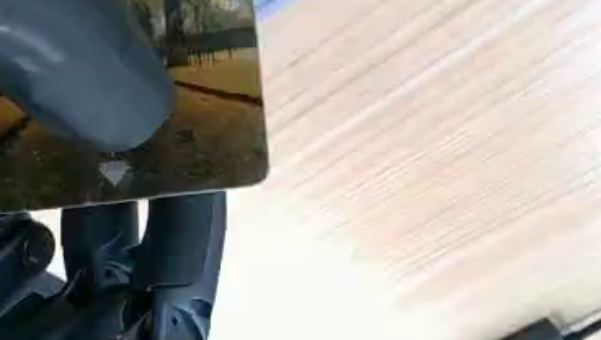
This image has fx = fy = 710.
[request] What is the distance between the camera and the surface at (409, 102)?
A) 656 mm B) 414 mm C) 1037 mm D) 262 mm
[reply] D
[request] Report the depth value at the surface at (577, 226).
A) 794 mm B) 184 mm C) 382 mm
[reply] C
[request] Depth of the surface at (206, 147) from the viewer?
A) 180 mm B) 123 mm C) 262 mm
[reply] B
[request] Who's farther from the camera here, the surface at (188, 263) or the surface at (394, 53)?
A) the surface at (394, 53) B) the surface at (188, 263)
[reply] A
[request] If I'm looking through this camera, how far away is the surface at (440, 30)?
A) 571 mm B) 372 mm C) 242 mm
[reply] C
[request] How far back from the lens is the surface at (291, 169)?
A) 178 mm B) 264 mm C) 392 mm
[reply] B
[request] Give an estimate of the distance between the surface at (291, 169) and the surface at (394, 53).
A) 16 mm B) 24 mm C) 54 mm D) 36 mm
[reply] C
